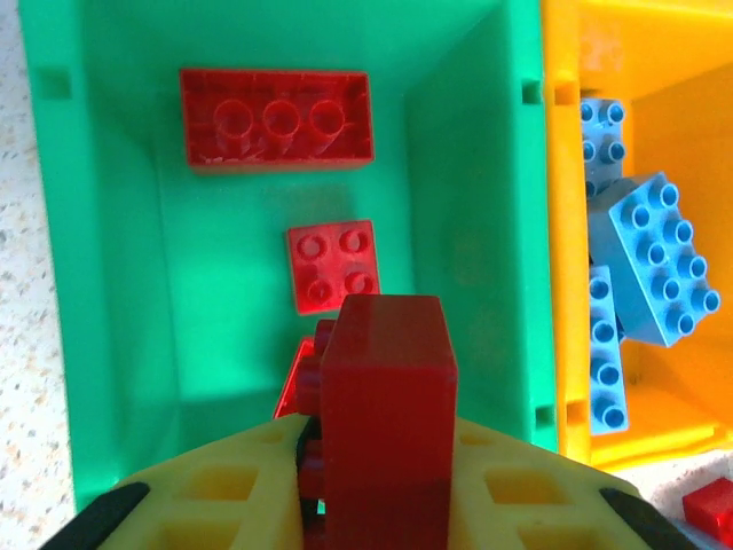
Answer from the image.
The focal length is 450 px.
(1) Point column 502, row 270 — depth? No need to be exact.
Solution: The range from the camera to point column 502, row 270 is 128 mm.
(2) How far back from the lens is point column 531, row 72? No need to be exact.
Solution: Point column 531, row 72 appears at a camera distance of 117 mm.
(3) i need the depth for point column 570, row 154
No need to be exact.
Solution: From the lens, point column 570, row 154 is about 120 mm away.
